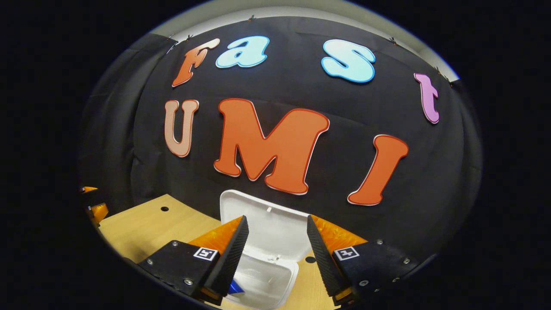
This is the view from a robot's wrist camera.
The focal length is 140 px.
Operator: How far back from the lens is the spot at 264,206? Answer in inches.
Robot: 7.3 in or so.
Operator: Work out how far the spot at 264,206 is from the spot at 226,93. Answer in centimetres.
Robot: Best guess: 40.2 cm.
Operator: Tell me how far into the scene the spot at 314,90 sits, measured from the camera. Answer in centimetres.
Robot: 32.9 cm from the camera.
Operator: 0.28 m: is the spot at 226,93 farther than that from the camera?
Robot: Yes.
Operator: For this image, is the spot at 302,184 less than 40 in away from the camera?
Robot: Yes.
